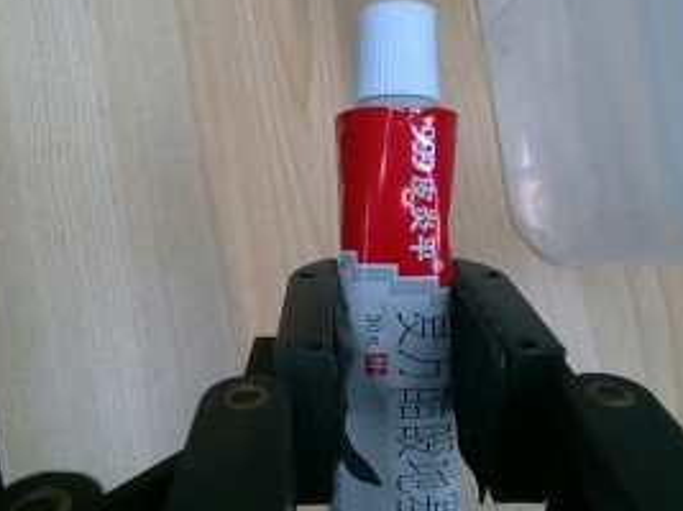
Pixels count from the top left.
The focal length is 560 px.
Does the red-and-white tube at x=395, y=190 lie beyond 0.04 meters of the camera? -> yes
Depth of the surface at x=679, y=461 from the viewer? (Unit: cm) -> 5.7
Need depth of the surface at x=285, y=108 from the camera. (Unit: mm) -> 200
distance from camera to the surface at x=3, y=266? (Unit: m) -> 0.186
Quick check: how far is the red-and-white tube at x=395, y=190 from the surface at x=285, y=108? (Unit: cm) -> 12.0
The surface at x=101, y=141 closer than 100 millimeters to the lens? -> no
